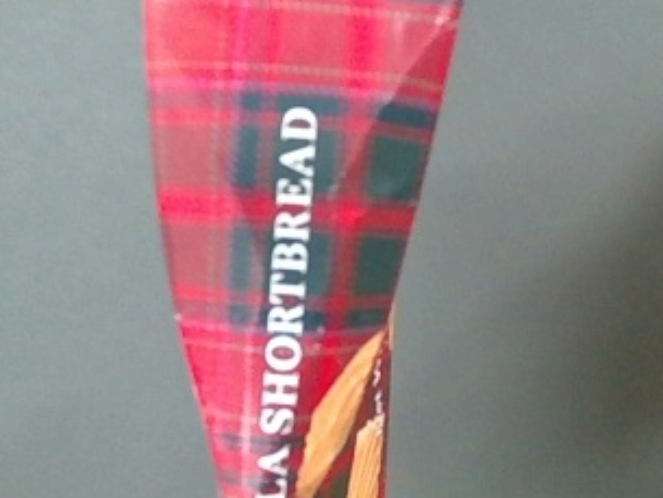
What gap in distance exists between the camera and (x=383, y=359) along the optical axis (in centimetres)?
19.0

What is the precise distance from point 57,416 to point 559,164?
14.87 inches

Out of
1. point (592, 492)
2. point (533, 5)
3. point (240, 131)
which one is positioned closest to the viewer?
point (240, 131)

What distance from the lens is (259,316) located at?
0.345ft

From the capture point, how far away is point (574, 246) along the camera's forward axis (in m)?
0.568

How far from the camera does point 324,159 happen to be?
0.103 metres

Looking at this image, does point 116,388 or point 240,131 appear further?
point 116,388

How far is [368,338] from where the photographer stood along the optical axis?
10.9 cm

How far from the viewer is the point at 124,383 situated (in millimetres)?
568

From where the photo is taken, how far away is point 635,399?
58.6cm

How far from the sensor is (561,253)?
568 mm

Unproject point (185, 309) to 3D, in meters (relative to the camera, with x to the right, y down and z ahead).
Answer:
(-0.019, 0.008, 0.108)

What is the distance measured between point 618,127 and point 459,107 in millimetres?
107

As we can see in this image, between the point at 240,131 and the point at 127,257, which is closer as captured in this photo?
the point at 240,131

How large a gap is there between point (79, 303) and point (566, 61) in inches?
13.95

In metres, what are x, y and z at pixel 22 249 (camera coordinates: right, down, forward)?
(-0.200, 0.001, 0.551)

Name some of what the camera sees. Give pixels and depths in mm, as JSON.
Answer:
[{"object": "tartan carton", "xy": [294, 209], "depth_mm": 103}]

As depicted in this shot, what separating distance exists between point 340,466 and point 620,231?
0.464m
